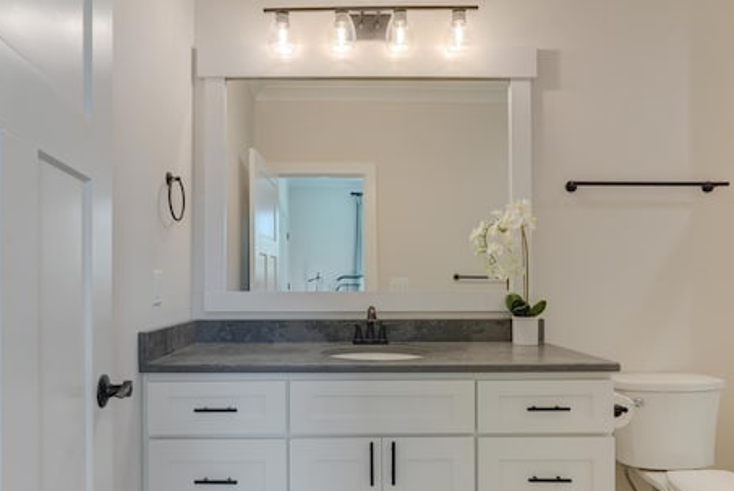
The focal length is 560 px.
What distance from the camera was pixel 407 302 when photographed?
2322 millimetres

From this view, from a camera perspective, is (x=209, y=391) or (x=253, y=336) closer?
(x=209, y=391)

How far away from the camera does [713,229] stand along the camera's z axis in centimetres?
242

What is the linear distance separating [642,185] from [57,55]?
2.24 metres

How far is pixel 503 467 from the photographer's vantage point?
67.7 inches

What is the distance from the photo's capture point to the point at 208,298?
2.26 meters

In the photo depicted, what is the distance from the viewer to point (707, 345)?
2.40 meters

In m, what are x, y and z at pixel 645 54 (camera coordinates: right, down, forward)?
(1.16, -0.80, 2.44)

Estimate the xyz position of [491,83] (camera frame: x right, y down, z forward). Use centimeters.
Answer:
(52, -68, 241)

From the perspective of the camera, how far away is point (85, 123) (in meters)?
0.95

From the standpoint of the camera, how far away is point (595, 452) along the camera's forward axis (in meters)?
1.74

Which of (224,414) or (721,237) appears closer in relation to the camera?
(224,414)

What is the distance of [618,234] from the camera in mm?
2403

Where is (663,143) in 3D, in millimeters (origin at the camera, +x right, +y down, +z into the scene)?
(1232, -423, 2429)

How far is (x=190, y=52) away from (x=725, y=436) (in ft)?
8.93

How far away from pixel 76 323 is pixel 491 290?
1759mm

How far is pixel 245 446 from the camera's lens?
1.66m

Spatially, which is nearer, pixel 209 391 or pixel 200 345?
pixel 209 391

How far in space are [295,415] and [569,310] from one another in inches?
51.1

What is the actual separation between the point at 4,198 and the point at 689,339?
2.52 metres

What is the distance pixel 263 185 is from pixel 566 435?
1.47 metres
